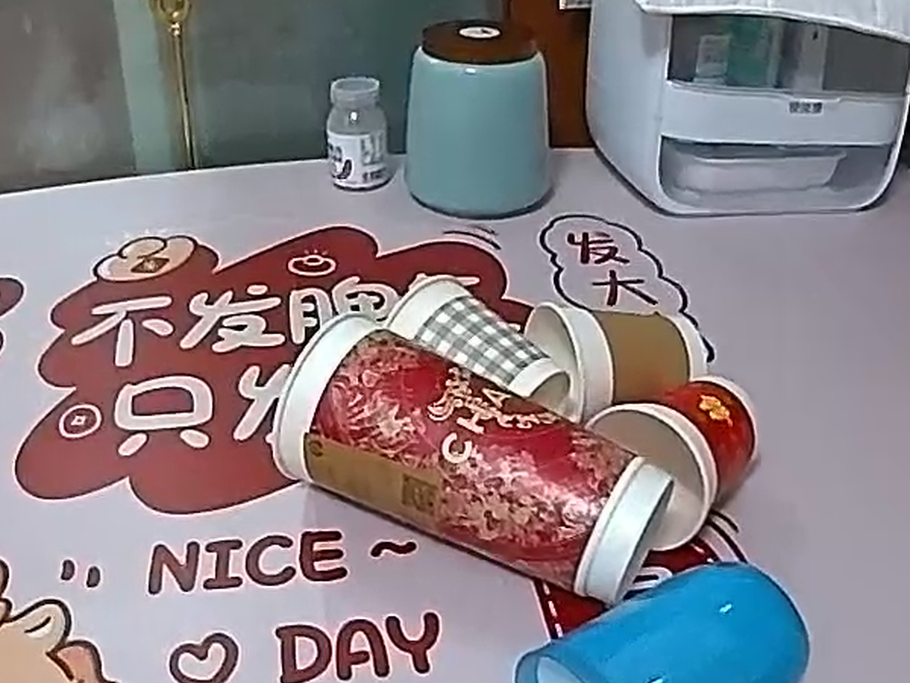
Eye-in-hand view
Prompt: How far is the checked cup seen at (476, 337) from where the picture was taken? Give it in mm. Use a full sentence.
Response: The distance from the camera to the checked cup seen at (476, 337) is 470 mm.

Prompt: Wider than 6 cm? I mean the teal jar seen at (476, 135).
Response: Yes

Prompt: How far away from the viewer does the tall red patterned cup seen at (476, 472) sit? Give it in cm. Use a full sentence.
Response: The camera sees the tall red patterned cup seen at (476, 472) at a depth of 39.2 cm.

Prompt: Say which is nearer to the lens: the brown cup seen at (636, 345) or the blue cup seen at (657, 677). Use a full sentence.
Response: Of the blue cup seen at (657, 677) and the brown cup seen at (636, 345), the one nearer the lens is the blue cup.

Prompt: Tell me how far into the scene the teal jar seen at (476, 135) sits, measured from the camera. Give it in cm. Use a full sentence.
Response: The distance between the lens and the teal jar seen at (476, 135) is 66.2 cm.

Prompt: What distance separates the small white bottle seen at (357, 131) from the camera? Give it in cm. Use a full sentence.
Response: Looking through the camera, the small white bottle seen at (357, 131) is about 72.1 cm away.

